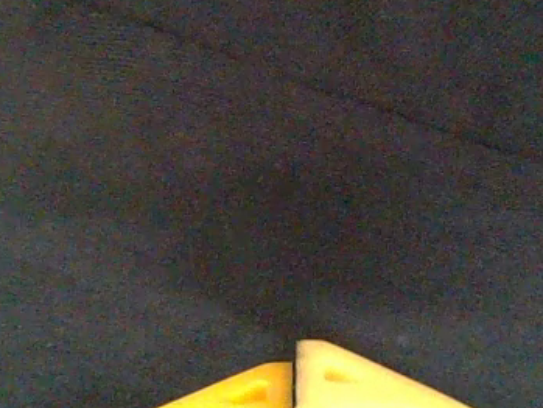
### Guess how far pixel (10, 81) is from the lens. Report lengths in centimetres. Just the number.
10.5

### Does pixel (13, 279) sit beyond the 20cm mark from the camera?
Nope.

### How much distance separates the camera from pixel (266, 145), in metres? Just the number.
0.103

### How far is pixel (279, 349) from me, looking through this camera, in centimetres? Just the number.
11.4

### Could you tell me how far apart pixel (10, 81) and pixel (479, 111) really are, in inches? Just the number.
3.1

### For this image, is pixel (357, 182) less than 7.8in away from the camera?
Yep.

